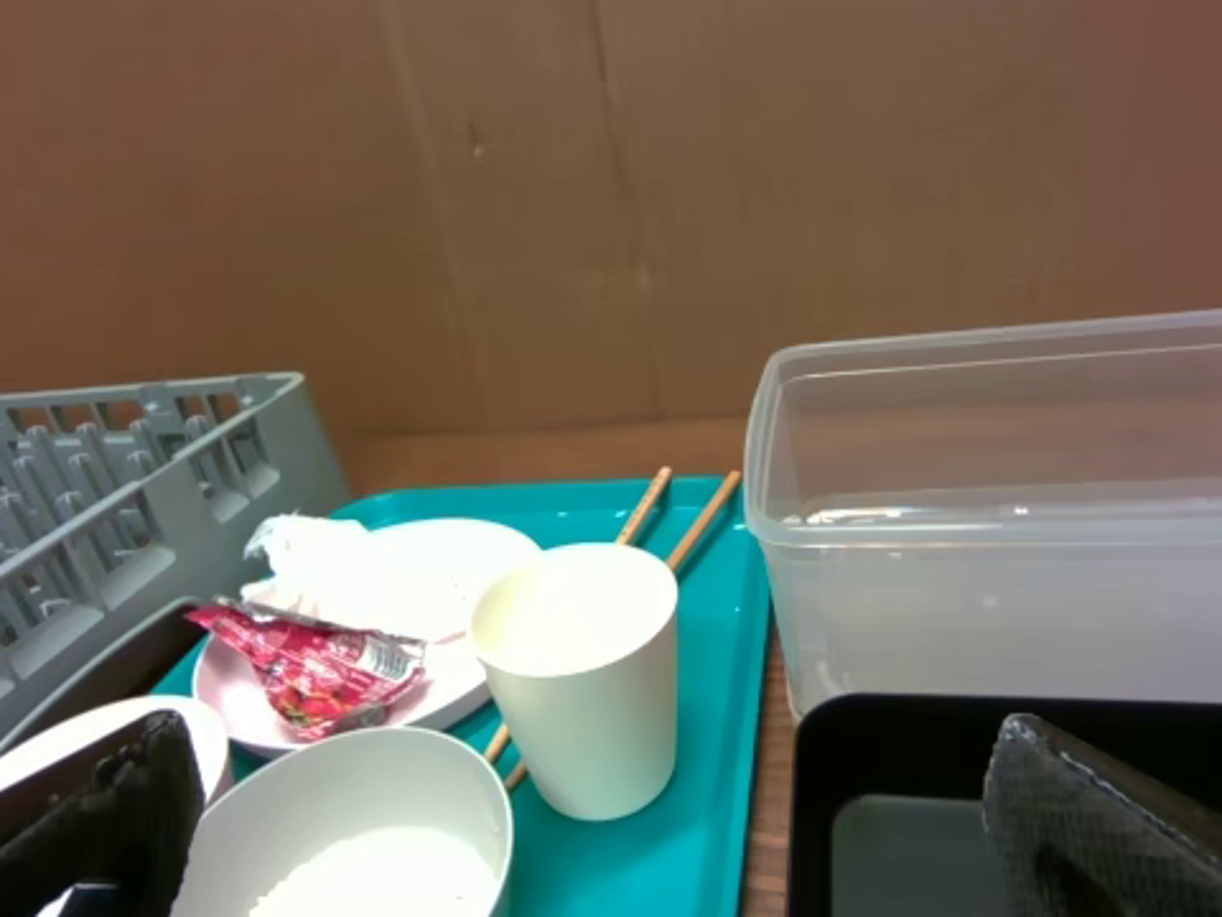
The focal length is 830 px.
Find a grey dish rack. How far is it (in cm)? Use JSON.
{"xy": [3, 520], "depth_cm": 62.6}
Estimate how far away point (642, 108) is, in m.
0.547
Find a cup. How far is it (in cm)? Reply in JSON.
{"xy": [576, 615], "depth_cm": 33.8}
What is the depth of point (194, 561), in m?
0.474
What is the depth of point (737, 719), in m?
0.345
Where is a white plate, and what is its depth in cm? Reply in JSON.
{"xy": [462, 551], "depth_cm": 48.8}
